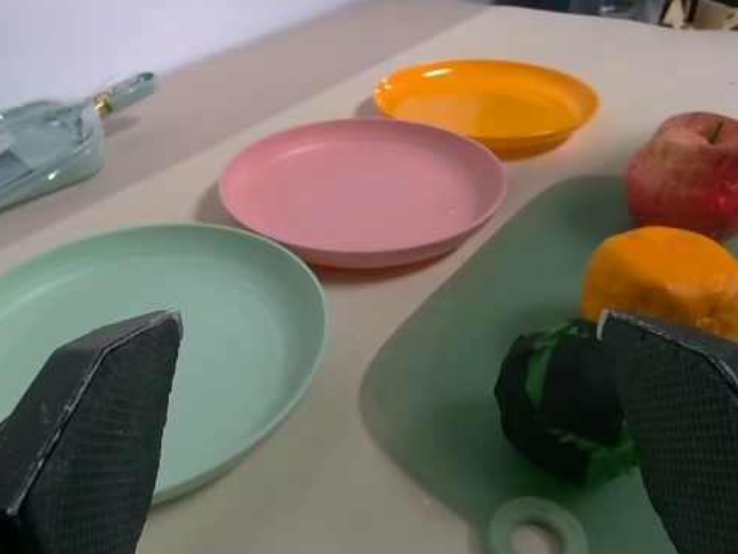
At what distance from the camera does the spot at pixel (280, 262) appear?
32.5 cm
Depth-wise, the spot at pixel (230, 305) or the spot at pixel (438, 119): which comes first?
the spot at pixel (230, 305)
is the spot at pixel (534, 104) more distant from the lens than the spot at pixel (177, 533)
(Y/N)
Y
